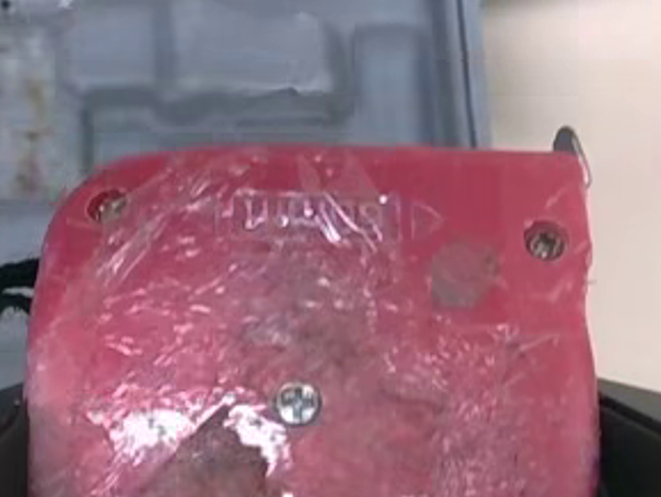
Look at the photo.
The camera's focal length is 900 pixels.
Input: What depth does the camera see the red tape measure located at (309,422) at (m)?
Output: About 0.083 metres from the camera.
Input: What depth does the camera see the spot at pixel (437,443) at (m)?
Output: About 0.083 metres from the camera.
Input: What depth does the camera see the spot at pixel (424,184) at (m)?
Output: About 0.092 metres from the camera.
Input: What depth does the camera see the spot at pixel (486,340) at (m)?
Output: About 0.086 metres from the camera.
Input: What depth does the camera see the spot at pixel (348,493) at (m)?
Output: About 0.081 metres from the camera.
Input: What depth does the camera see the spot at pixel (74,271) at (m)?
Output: About 0.087 metres from the camera.
